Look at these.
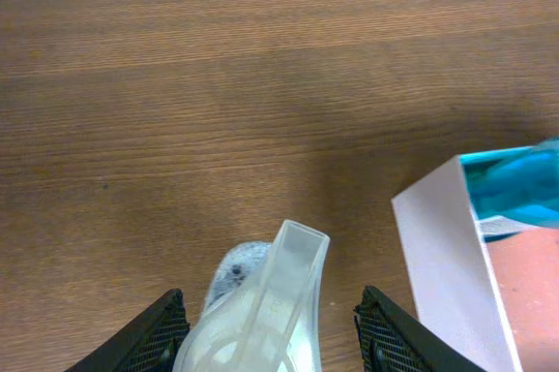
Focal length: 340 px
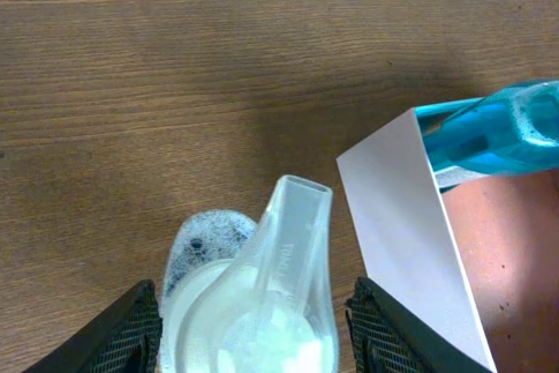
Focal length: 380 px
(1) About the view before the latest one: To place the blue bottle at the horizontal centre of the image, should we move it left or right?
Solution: Left
